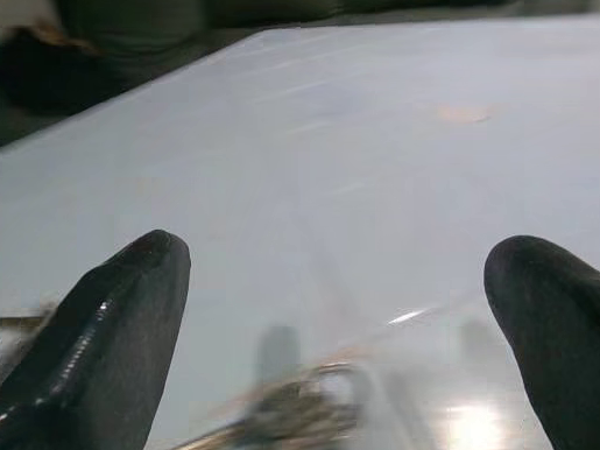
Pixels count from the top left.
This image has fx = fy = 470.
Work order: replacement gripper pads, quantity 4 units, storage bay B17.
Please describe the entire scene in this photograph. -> Two dark gripper fingers extend into the view from the left and right edges above a glossy, pale surface. A blurry metallic object lies near the bottom centre, and a bright reflection appears at the lower right. The background beyond the surface is dark and out of focus.
I want to know how far the point at (312,206) is from the camera. (in centimeters) -> Depth: 28.2 centimeters.
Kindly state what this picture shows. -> The picture shows a pale, shiny surface seen between two dark gripper fingers, with a blurred metallic item at the bottom.
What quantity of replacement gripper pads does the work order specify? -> The work order specifies 4 units.
The point at (277,426) is how far from the camera in centimeters? -> The point at (277,426) sits about 16.1 centimeters away.
What depth would a depth sensor at the camera report for the point at (260,430) in centimeters? -> That's 16.0 centimeters.
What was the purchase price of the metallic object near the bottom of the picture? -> The price cannot be determined from the photograph.
